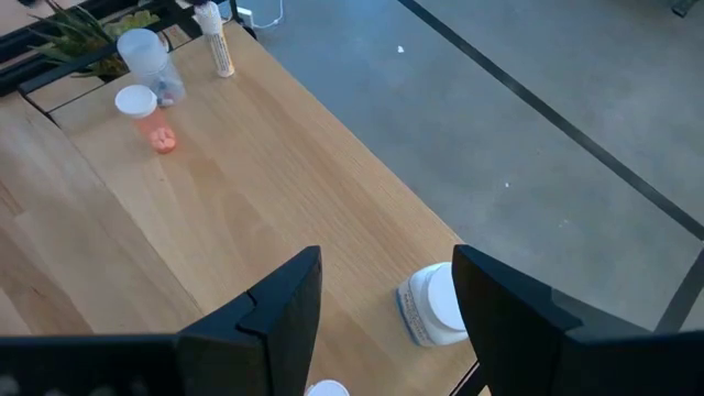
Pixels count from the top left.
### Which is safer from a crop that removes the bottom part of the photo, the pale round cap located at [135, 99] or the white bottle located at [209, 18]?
the white bottle

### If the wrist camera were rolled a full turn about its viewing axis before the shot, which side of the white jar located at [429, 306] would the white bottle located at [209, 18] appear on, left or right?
left

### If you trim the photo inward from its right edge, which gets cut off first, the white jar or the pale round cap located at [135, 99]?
the white jar

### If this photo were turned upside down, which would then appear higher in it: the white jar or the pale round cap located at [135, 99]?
the white jar

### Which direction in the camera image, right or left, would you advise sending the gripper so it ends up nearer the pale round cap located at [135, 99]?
left

